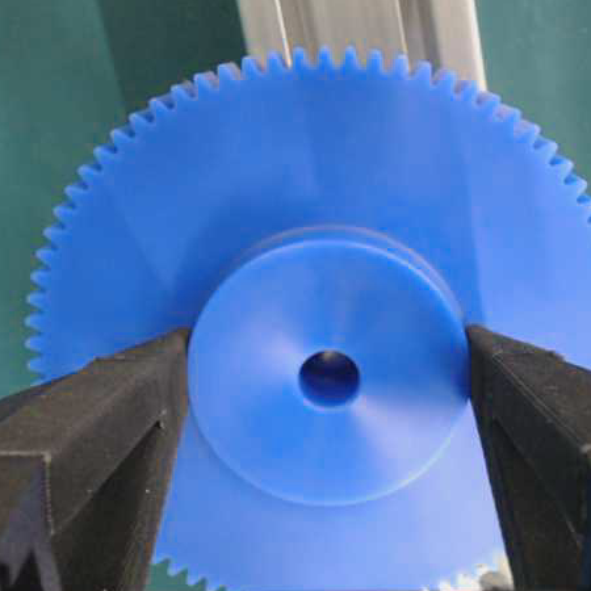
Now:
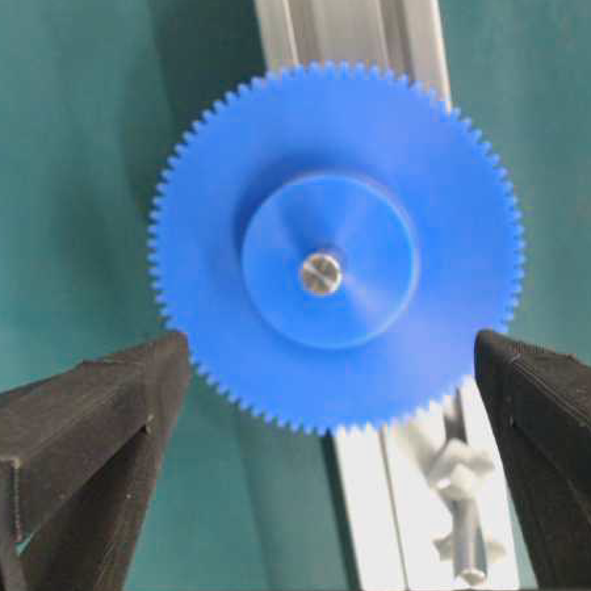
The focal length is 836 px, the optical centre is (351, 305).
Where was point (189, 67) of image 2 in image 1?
[149, 52]
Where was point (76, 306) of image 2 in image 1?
[20, 347]
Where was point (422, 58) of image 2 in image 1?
[449, 40]
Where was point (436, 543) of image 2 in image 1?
out of view
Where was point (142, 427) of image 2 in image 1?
on the gripper
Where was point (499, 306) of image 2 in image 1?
hidden
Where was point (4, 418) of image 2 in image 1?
on the gripper
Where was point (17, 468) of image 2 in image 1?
on the gripper
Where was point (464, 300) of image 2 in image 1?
hidden
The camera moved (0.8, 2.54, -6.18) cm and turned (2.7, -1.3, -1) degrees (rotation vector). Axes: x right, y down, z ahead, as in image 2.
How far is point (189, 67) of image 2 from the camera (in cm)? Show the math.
In image 1: (149, 52)
Lens distortion: small
Corrected for the turn = (149, 52) rotated by (-2.7, 1.3, 1) degrees = (175, 92)
Parallax in y = 92 - 67 = 25 px
Pixels from centre = 92 - 305 = -213 px
Depth = (focal length · move down - pixels from centre · move ahead) / parallax = (836 · 2.54 - (-213) · (-6.18)) / 25 = (2123.44 - 1316.34) / 25 = 807.1 / 25 = 32.3 cm
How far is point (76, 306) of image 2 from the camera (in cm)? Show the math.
In image 1: (20, 347)
Lens distortion: small
Corrected for the turn = (20, 347) rotated by (-2.7, 1.3, 1) degrees = (40, 380)
Parallax in y = 380 - 306 = 74 px
Pixels from centre = 380 - 305 = 75 px
Depth = (focal length · move down - pixels from centre · move ahead) / parallax = (836 · 2.54 - 75 · (-6.18)) / 74 = (2123.44 - (-463.5)) / 74 = 2586.94 / 74 = 35.0 cm
